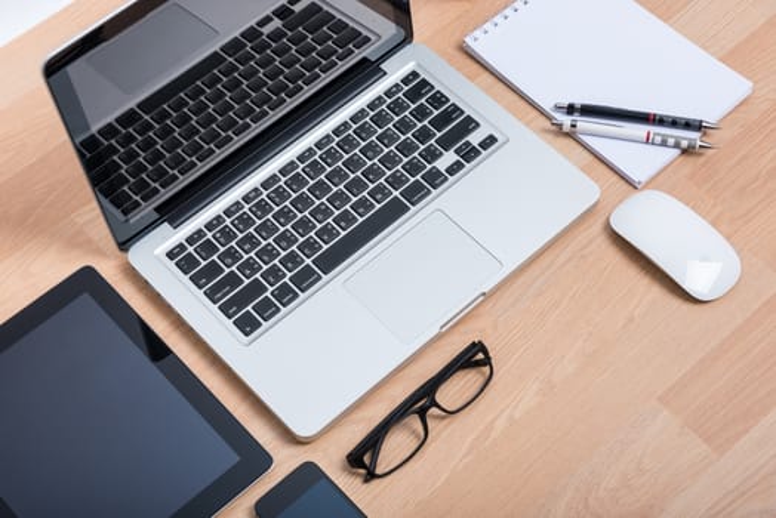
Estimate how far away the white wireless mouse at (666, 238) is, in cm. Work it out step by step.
Opposite edges: (625, 198), (732, 288)
Actual size parallel to the image plane: about 13.8 cm
Apparent size = sqrt((732 - 625)^2 + (288 - 198)^2) = 140 px
Focal length: about 1080 px
Depth = focal length * actual size / apparent size = 1080 * 13.8 / 140 = 106.5 cm
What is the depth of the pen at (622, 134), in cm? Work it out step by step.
Opposite edges: (552, 123), (713, 146)
Actual size parallel to the image plane: about 17.2 cm
Apparent size = sqrt((713 - 552)^2 + (146 - 123)^2) = 163 px
Depth = focal length * actual size / apparent size = 1080 * 17.2 / 163 = 114.0 cm
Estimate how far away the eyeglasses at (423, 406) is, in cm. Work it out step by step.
Opposite edges: (359, 472), (490, 351)
Actual size parallel to the image plane: about 16.7 cm
Apparent size = sqrt((490 - 359)^2 + (472 - 351)^2) = 178 px
Depth = focal length * actual size / apparent size = 1080 * 16.7 / 178 = 101.3 cm
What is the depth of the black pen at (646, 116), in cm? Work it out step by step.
Opposite edges: (554, 106), (717, 127)
Actual size parallel to the image plane: about 17.4 cm
Apparent size = sqrt((717 - 554)^2 + (127 - 106)^2) = 164 px
Depth = focal length * actual size / apparent size = 1080 * 17.4 / 164 = 114.6 cm
